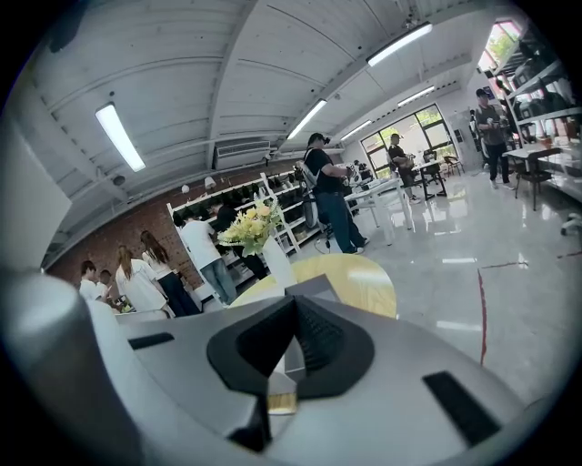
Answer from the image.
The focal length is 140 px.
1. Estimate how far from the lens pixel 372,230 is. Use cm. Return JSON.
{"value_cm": 233.0}
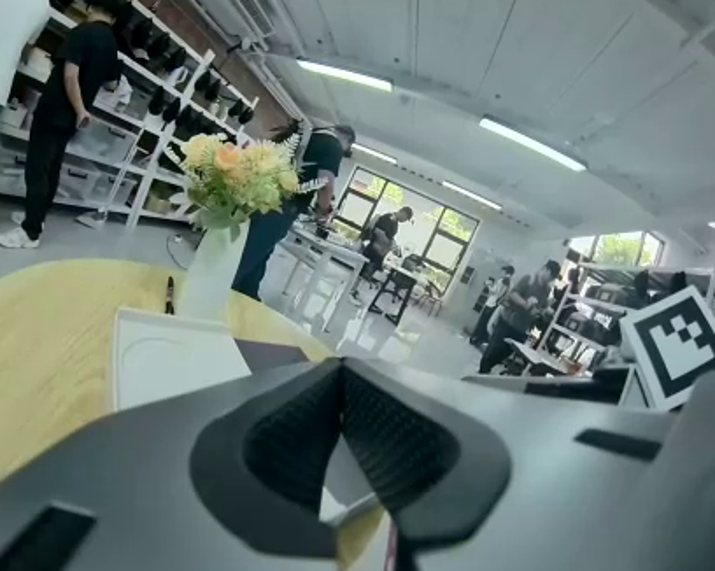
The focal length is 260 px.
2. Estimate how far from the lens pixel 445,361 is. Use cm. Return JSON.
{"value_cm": 330.9}
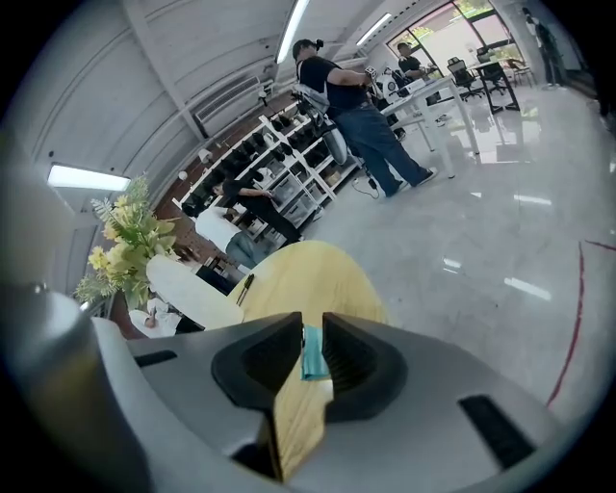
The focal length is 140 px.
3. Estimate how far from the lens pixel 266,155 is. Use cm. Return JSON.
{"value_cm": 210.7}
